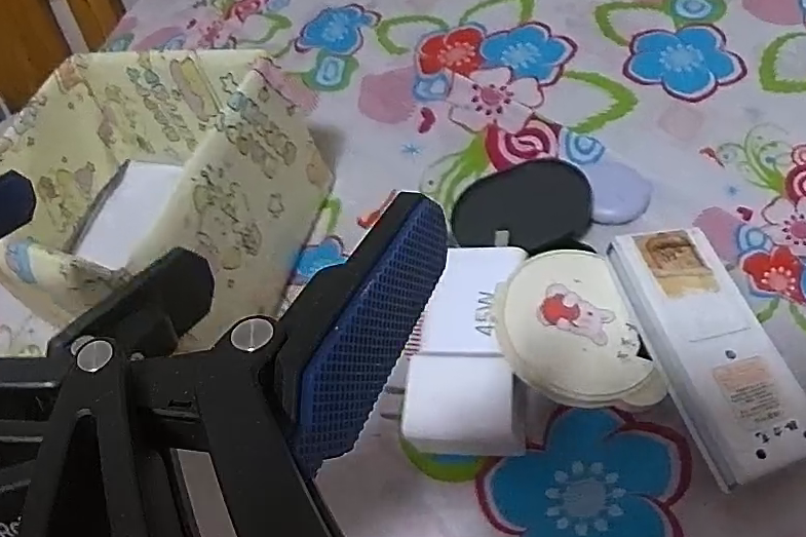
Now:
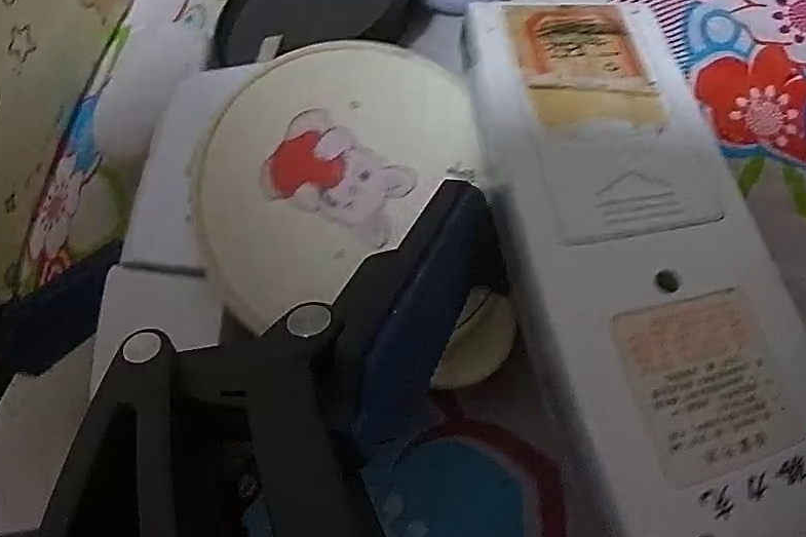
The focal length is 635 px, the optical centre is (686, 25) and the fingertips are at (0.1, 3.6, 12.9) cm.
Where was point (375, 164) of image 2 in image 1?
[593, 308]
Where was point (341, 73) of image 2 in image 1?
[567, 266]
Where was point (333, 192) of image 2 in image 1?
[575, 321]
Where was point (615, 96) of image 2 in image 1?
[694, 277]
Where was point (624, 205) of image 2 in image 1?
[708, 325]
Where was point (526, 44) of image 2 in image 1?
[648, 255]
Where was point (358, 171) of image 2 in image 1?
[586, 312]
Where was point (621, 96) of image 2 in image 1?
[697, 277]
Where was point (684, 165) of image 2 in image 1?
[729, 307]
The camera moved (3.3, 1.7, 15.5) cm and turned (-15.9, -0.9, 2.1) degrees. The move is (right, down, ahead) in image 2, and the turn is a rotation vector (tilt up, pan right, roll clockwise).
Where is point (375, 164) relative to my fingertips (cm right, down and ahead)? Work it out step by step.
Match in image 1: (593, 308)
Lens distortion: too large to triangulate
Estimated depth: about 11.7 cm
Right of the camera: about -6.4 cm
Down from the camera: about 2.9 cm
From the fingertips = (right, down, depth) - fingertips = (-6.4, 2.9, 11.7) - (0.1, 3.6, 12.9) = (-6.5, -0.7, -1.2) cm
Between the fingers? no
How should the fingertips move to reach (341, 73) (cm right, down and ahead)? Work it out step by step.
Match in image 1: (567, 266)
Lens distortion: too large to triangulate
Estimated depth: about 12.7 cm
Right of the camera: about -7.8 cm
Down from the camera: about 1.1 cm
From the fingertips = (right, down, depth) - fingertips = (-7.8, 1.1, 12.7) - (0.1, 3.6, 12.9) = (-7.9, -2.5, -0.2) cm
Between the fingers? no
